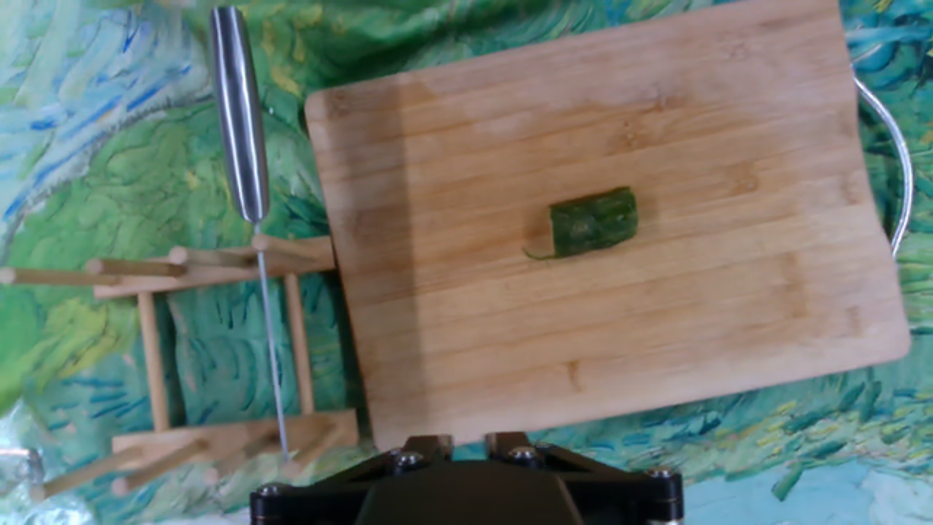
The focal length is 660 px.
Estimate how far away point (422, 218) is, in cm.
41.5
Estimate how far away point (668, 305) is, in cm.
40.8
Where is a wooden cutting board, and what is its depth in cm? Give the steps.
Position in the image: (691, 107)
Edge pixels: (343, 279), (865, 170)
Apparent size = √((865 - 343)² + (279 - 170)²) = 533 px
Real size ≈ 32.9 cm
Depth = focal length · real size / apparent size = 660 · 32.9 / 533 = 40.7 cm
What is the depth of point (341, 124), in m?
0.42
